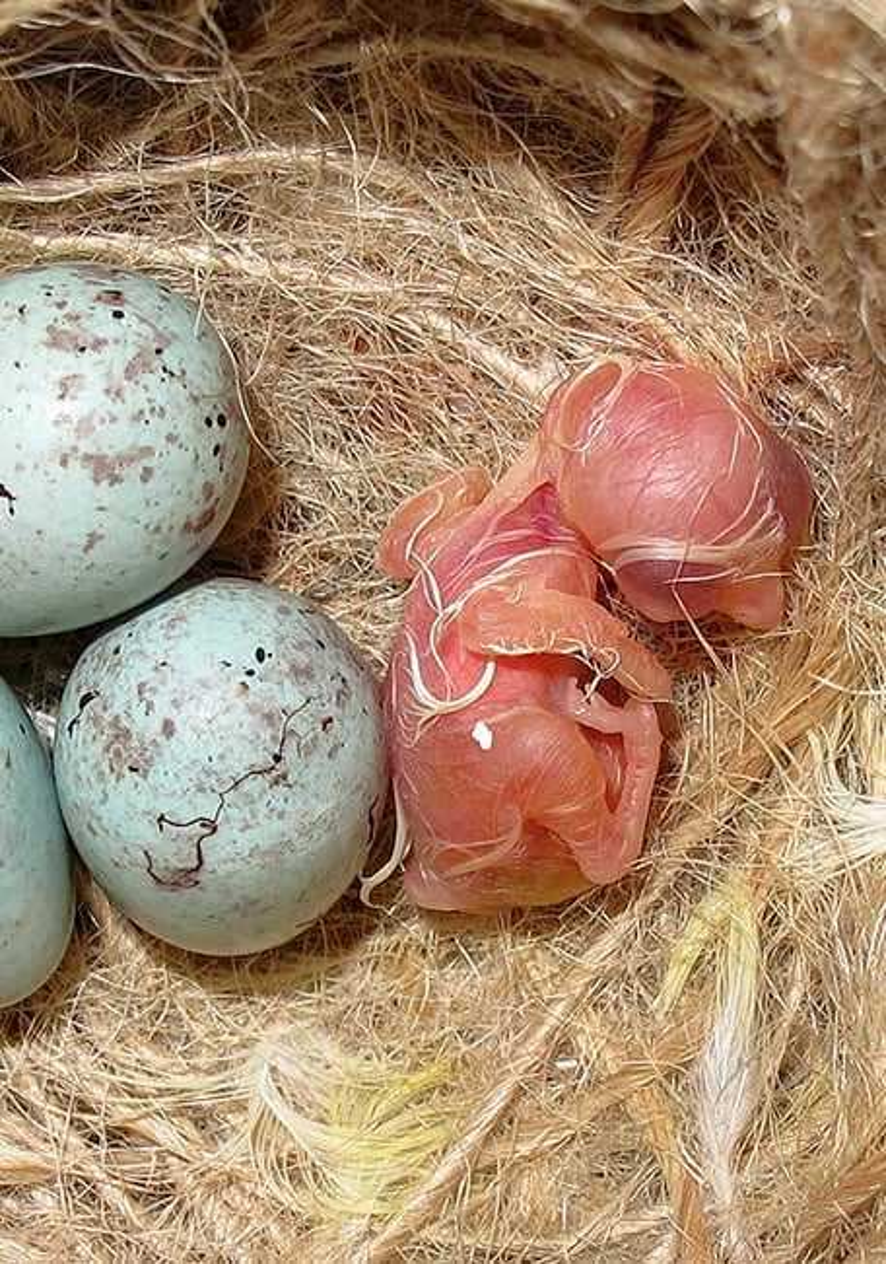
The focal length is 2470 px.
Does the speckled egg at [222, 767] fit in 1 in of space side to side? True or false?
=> True
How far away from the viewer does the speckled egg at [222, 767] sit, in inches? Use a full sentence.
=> In this image, the depth of the speckled egg at [222, 767] is roughly 4.0 in.
